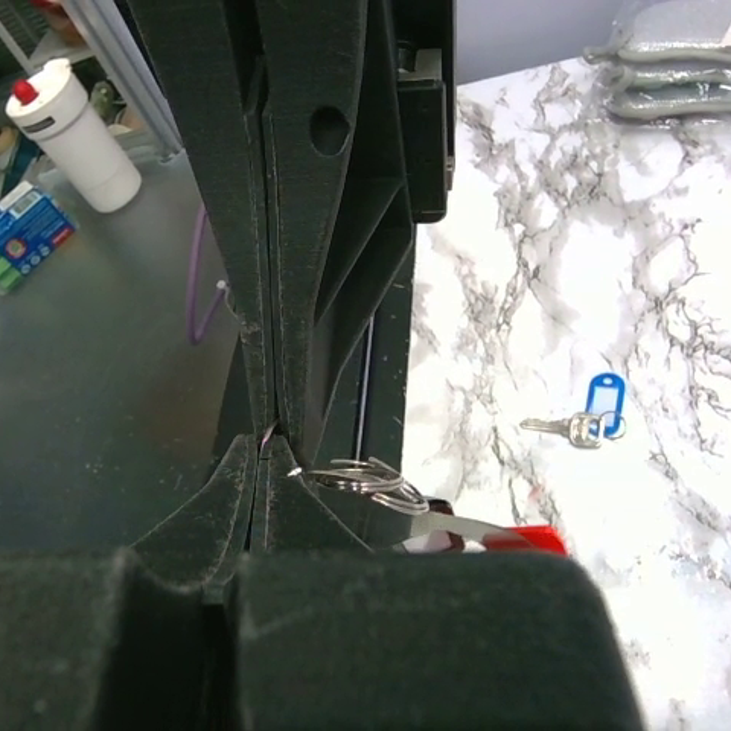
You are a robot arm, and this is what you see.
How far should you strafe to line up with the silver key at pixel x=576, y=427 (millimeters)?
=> Right by 206 millimeters.
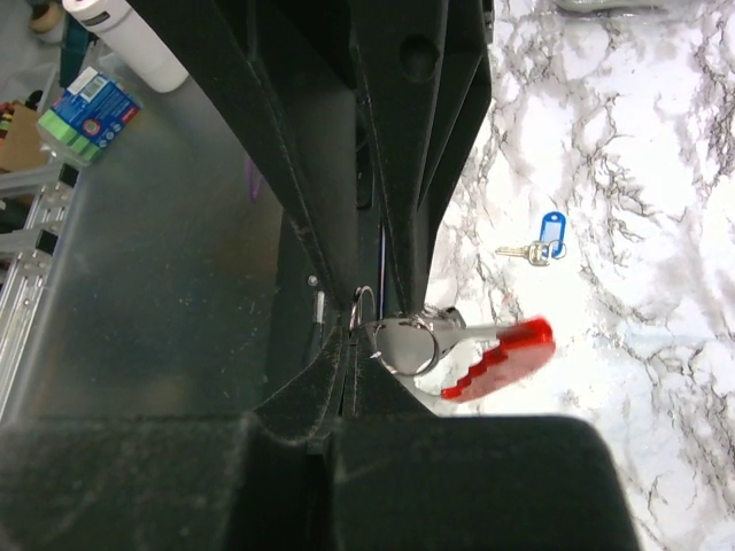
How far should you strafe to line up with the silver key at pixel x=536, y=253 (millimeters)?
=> Right by 171 millimeters.
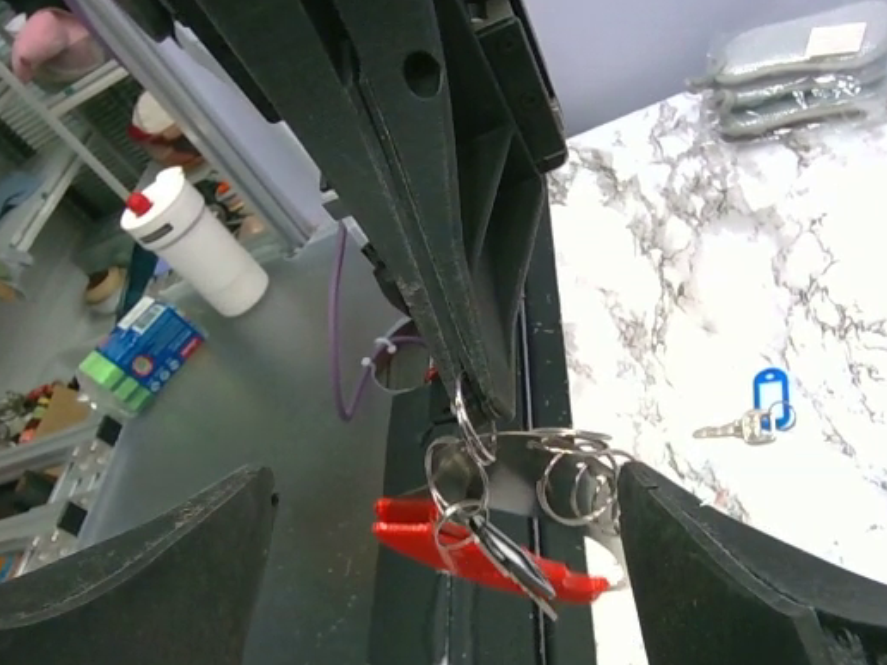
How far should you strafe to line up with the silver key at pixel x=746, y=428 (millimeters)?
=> Right by 191 millimeters.
